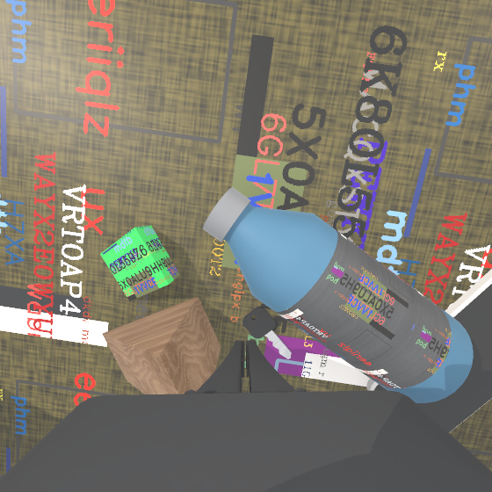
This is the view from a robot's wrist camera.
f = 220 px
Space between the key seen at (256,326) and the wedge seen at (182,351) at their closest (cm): 2.4 centimetres
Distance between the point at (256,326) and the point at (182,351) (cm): 6.6 centimetres
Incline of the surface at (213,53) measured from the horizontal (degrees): 0°
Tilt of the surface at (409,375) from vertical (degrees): 71°
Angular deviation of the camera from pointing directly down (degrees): 8°
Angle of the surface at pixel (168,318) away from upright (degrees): 0°
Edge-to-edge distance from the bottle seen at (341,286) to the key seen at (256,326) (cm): 2.1 centimetres
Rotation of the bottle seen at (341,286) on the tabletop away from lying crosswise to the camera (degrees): 36°
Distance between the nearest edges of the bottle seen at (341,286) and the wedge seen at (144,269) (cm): 4.0 centimetres
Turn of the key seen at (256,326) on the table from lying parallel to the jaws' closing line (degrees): 51°
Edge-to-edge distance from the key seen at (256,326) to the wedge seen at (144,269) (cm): 5.9 centimetres
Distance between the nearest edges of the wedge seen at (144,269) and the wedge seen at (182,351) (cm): 1.6 centimetres
